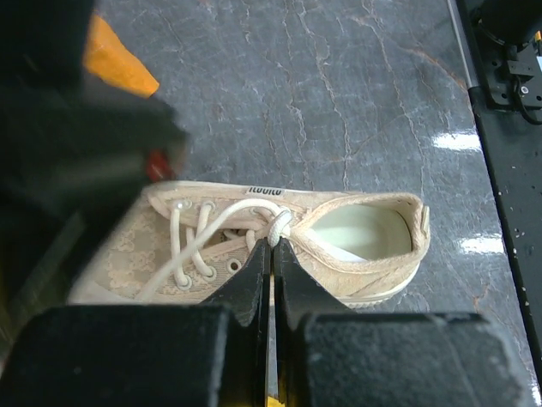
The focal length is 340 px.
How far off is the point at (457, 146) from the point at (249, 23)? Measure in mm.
236 mm
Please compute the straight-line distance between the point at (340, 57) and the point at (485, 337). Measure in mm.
343 mm
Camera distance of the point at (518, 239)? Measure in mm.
291 mm
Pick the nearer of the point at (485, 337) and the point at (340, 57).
The point at (485, 337)
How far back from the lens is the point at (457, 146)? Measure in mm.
316 mm
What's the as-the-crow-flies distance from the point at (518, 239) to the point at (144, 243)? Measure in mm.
310 mm
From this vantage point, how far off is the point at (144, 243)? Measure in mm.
217 mm
